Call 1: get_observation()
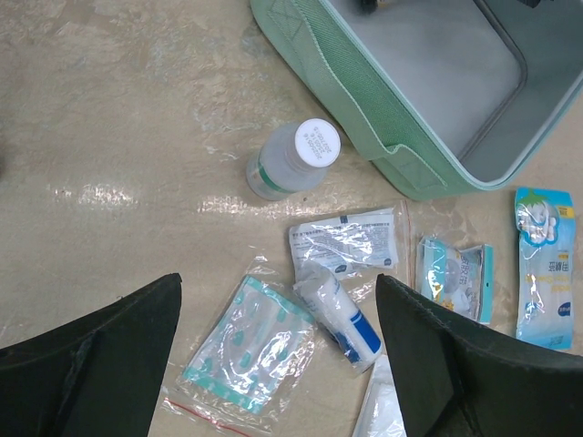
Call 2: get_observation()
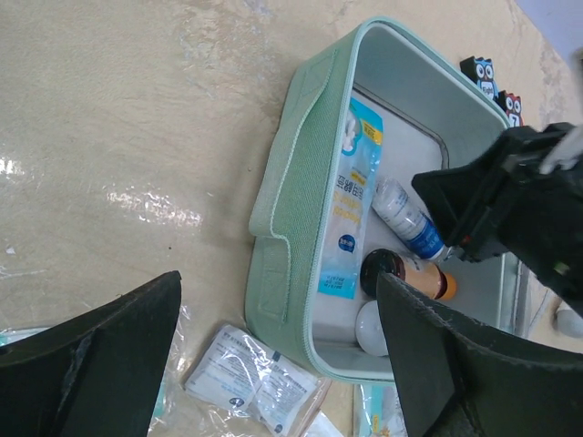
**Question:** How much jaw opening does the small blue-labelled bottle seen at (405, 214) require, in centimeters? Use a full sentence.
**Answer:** From the image, the width of the small blue-labelled bottle seen at (405, 214) is estimated at 3.3 centimetres.

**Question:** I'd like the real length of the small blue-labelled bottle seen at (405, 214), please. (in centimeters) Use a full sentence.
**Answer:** Based on the photo, the length of the small blue-labelled bottle seen at (405, 214) is estimated at 9.4 centimetres.

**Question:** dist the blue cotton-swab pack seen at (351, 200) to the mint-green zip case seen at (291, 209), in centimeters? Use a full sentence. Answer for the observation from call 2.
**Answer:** Taking depth into account, the blue cotton-swab pack seen at (351, 200) and the mint-green zip case seen at (291, 209) are 9.5 centimetres apart.

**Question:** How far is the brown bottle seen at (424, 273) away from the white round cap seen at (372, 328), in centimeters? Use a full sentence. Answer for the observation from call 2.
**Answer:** The segment joining the brown bottle seen at (424, 273) and the white round cap seen at (372, 328) has a length of 6.6 centimetres.

